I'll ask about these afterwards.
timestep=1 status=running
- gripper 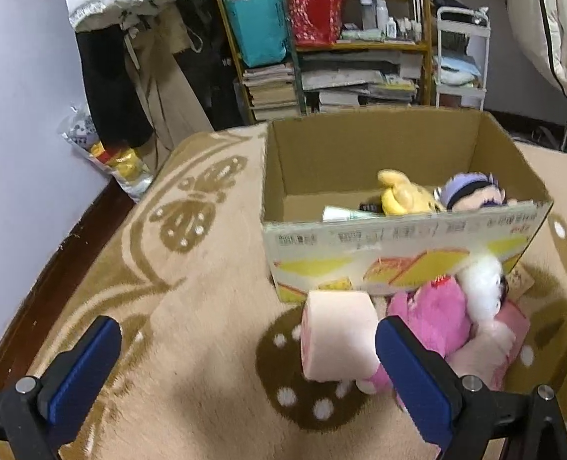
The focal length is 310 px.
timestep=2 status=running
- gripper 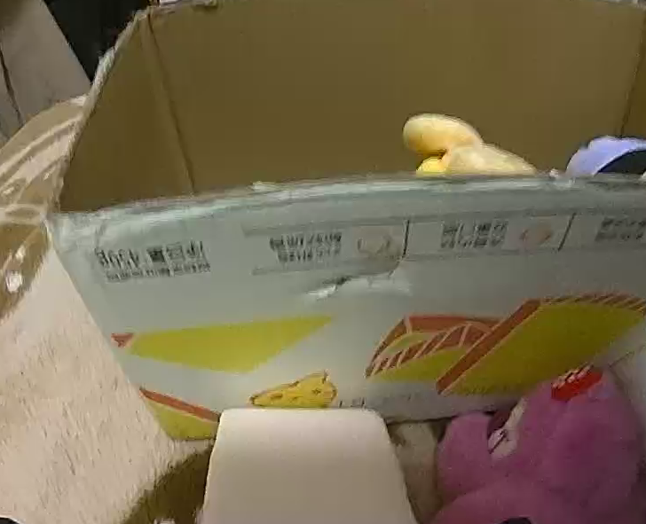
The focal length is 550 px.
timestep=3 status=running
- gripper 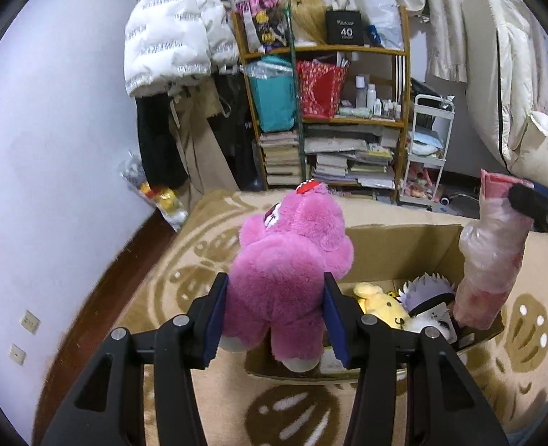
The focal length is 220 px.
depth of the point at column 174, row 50 Roughly 46.4cm.
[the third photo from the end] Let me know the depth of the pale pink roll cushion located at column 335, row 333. Roughly 18.8cm.
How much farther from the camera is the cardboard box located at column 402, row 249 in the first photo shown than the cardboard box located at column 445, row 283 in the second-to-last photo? 7.7cm.
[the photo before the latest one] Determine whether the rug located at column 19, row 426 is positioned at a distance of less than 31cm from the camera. Yes.
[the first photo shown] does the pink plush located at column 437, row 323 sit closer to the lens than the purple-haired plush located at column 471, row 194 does Yes.
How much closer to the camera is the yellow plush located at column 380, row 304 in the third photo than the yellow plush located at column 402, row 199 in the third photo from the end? 6.2cm.
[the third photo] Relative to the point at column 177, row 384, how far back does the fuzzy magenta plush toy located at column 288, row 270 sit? Roughly 5.7cm.
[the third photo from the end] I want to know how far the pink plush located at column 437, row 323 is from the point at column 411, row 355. Roughly 15.8cm.
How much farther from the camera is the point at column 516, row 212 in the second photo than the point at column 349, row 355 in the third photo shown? 5.6cm.
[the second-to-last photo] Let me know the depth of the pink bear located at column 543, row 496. Roughly 13.8cm.
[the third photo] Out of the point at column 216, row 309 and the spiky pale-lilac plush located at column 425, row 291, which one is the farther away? The spiky pale-lilac plush located at column 425, row 291.
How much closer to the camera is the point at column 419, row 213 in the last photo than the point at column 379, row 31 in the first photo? 46.8cm.
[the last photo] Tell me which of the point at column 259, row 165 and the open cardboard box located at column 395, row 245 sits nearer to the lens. The open cardboard box located at column 395, row 245.
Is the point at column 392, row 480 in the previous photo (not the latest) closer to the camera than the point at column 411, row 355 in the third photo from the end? No.
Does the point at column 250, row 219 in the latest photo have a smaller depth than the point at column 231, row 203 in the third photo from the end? Yes.
